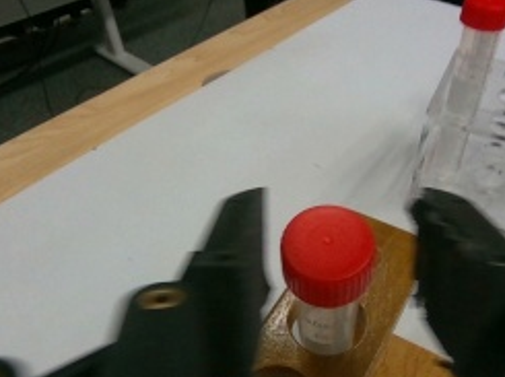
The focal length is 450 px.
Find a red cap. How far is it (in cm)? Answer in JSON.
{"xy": [326, 246], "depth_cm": 9.5}
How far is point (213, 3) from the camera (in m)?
2.077
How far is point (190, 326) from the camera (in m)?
0.064
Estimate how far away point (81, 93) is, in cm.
155.0
